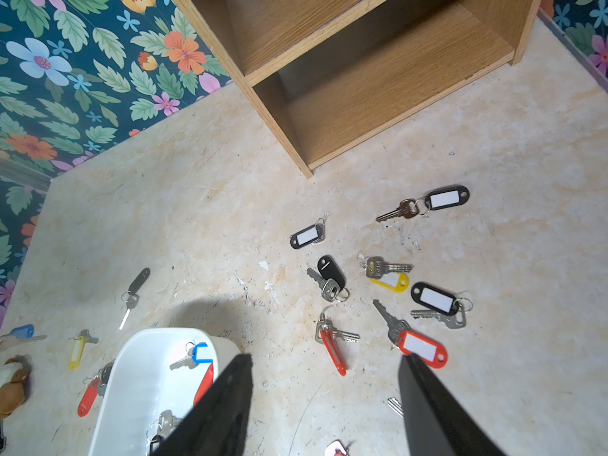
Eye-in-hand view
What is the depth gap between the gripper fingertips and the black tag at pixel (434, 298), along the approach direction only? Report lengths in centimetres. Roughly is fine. 15 centimetres
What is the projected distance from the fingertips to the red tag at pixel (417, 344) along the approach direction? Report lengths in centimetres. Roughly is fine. 12 centimetres
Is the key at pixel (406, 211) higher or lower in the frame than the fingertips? higher
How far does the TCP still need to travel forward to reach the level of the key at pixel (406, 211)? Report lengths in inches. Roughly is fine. 9 inches
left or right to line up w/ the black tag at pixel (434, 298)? right
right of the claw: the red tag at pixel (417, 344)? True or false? true
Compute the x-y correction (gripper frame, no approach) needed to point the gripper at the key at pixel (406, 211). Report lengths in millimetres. right by 108 millimetres / down by 42 millimetres
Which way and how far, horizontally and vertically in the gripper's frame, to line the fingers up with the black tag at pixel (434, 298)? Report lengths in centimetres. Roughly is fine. right by 12 centimetres / down by 10 centimetres
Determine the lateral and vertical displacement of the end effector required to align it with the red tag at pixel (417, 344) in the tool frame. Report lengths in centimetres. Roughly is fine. right by 10 centimetres / down by 13 centimetres
